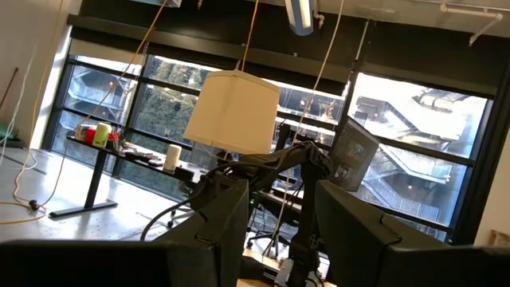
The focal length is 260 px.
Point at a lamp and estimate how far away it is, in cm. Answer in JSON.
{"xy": [231, 123], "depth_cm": 65.0}
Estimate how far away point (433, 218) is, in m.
3.216
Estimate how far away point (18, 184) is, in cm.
293.6
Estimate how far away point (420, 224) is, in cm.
324.4
